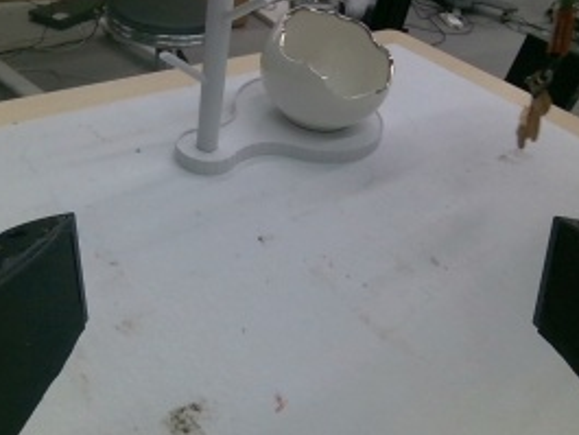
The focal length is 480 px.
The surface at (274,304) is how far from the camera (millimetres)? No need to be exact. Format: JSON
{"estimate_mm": 337}

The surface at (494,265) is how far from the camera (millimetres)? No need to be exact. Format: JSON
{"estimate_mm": 414}

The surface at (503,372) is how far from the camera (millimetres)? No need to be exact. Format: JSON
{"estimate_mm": 331}

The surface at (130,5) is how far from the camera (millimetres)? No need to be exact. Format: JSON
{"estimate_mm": 1225}

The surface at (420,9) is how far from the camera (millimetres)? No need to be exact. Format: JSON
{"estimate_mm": 3205}

